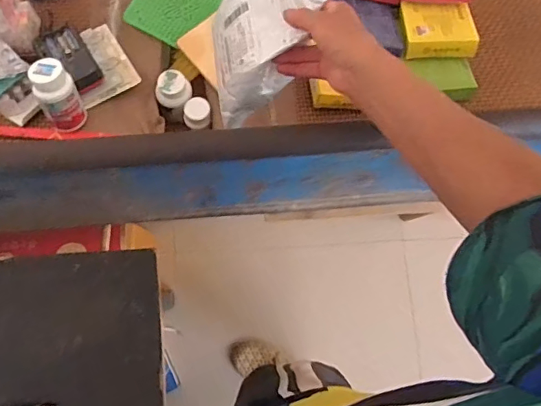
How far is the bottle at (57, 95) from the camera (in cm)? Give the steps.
Endpoints: (39, 59), (76, 132)
Physical size ≈ 10.4 cm
Apparent size = √((76 - 39)² + (132 - 59)²) = 82 px
Focal length ≈ 500 px
Depth = focal length × physical size / apparent size = 500 × 10.4 / 82 = 63.4 cm
